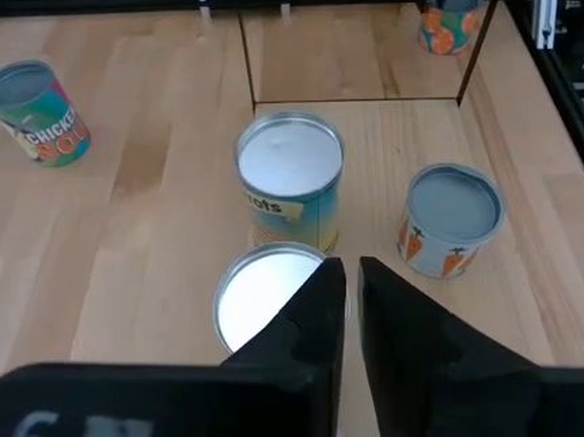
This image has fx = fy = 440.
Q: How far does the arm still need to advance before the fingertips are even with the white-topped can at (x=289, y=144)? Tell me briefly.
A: About 7.0 in, forward only.
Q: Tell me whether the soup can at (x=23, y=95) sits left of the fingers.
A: yep
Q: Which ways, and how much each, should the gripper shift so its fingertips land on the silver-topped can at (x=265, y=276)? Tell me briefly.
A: Head 1.3 in left, 2.4 in down and 4.1 in forward.
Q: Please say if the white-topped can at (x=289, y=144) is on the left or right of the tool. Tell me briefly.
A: Pretty sure it's left.
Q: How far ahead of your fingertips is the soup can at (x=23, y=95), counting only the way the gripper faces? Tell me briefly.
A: Estimated 12.3 in.
